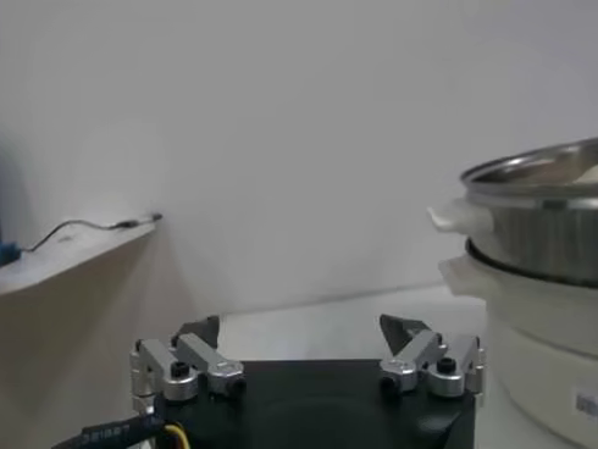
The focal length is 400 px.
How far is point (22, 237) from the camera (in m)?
0.812
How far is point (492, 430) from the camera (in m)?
0.356
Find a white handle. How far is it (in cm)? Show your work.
Location: (464, 219)
Endpoints: (430, 217), (492, 217)
Apparent size = 492 - 430 = 62 px
Actual size: about 5.2 cm
Distance = focal length * actual size / apparent size = 400 * 5.2 / 62 = 33.5 cm
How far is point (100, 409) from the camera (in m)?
0.862
